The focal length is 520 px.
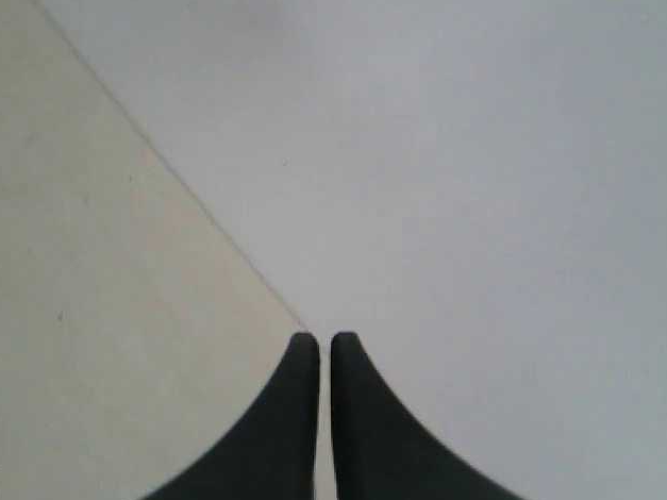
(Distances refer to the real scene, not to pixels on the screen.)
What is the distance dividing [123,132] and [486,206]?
276 millimetres

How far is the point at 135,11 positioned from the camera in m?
0.347

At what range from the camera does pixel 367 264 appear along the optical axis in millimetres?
398

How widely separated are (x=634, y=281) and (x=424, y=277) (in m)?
0.131

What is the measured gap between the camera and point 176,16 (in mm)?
335

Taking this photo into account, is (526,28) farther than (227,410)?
No

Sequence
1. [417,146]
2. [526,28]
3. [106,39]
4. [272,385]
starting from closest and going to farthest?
[272,385] < [526,28] < [417,146] < [106,39]

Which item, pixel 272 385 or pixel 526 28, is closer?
pixel 272 385

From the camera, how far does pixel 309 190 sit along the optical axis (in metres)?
0.377

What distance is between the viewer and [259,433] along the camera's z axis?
0.077m

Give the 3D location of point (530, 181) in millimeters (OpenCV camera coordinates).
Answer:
(111, -39, 297)

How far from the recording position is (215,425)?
38.9 centimetres

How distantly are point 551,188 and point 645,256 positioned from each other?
0.065 metres

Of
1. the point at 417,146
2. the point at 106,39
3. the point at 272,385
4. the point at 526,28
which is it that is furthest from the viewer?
the point at 106,39

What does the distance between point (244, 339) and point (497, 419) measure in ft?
0.727

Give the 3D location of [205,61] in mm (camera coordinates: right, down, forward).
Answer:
(-85, -126, 347)

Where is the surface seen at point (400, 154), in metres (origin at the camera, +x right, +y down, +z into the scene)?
(0.042, -0.059, 0.325)

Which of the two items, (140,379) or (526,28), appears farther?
(140,379)

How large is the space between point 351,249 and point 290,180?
0.069 m

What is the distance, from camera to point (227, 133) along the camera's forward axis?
37.7cm

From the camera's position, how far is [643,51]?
0.765ft

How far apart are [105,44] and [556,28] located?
304 millimetres

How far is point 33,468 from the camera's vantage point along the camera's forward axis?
0.988 feet
